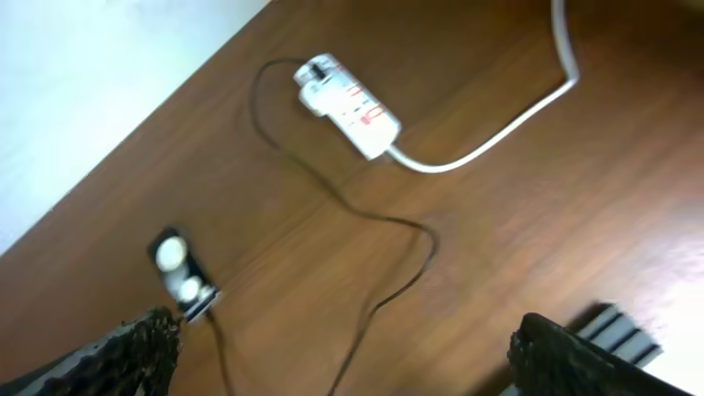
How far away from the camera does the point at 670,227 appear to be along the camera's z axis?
1.328 ft

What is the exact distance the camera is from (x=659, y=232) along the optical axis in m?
0.41

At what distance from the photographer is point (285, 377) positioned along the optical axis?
19.16 inches

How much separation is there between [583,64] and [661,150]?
14.9 centimetres

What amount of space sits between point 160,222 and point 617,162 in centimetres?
70.0

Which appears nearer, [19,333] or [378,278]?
[378,278]

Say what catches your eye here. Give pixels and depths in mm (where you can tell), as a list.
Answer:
- strip [351, 105]: 544 mm
- cable [395, 294]

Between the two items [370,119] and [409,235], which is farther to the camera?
[370,119]

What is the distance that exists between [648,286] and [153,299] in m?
0.69

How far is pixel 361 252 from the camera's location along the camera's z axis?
50.4 cm

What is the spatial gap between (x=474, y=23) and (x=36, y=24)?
0.65 m

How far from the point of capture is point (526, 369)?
0.09m

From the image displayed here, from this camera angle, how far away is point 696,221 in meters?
0.40

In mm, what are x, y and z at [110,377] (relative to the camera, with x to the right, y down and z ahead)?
(-47, 36, 70)

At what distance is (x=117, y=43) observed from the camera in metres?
0.59

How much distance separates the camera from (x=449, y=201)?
0.49m

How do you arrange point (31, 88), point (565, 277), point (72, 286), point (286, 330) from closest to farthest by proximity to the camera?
1. point (565, 277)
2. point (286, 330)
3. point (31, 88)
4. point (72, 286)

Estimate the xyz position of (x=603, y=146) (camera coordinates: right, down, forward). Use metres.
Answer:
(0.323, -0.064, 0.449)
